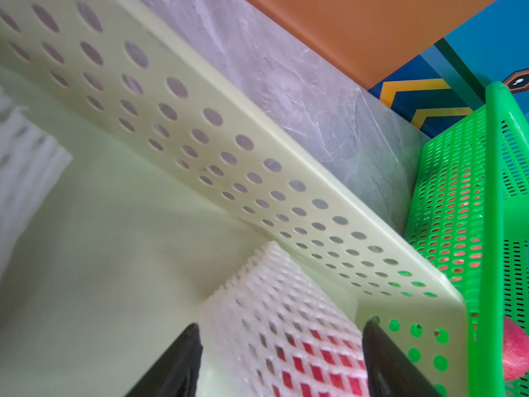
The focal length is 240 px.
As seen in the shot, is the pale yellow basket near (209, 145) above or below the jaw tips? above
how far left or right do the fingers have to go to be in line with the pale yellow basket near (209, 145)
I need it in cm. left: 3.3 cm
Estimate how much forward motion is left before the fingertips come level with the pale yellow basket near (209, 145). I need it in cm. roughly 4.3 cm
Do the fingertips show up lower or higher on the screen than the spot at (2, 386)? higher
